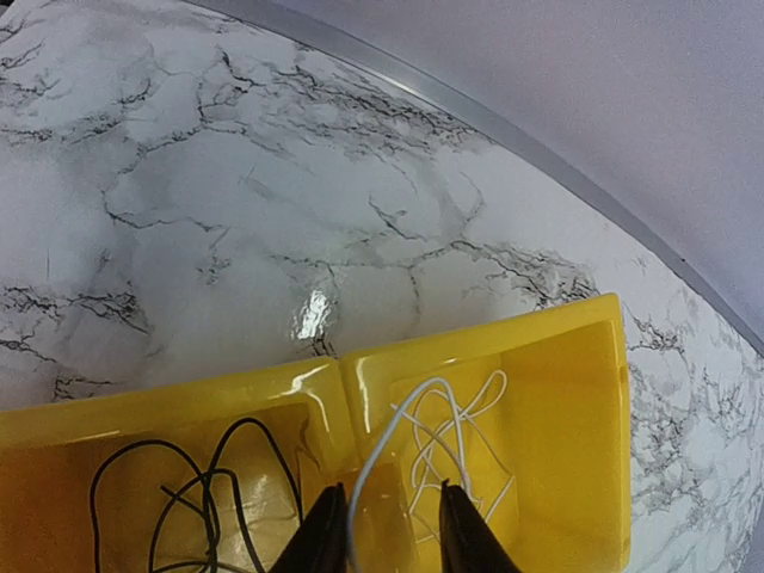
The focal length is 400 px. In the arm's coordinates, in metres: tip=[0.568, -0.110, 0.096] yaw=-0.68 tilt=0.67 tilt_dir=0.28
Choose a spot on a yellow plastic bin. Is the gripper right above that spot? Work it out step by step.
Yellow plastic bin: at (558, 426)
Where the gripper would land: (388, 500)
Offset right in the picture ~ 0.107 m
Offset up in the picture ~ -0.003 m
Picture right, in the arm's axes = (cos(yaw), sin(yaw)) = (cos(-0.68), sin(-0.68)) = (0.778, -0.629)
Picture up, in the arm's axes = (-sin(yaw), cos(yaw)) = (0.629, 0.778)
Move = offset right * picture right + offset up * picture up = 0.107 * (0.778, -0.629) + (-0.003) * (0.629, 0.778) = (0.081, -0.070) m
New position = tip + move = (0.568, -0.110) + (0.081, -0.070) = (0.649, -0.180) m
Distance to move = sqrt(0.081**2 + (-0.070)**2) = 0.107 m
Lined up (within 0.02 m)? 0.107 >= 0.02, so no
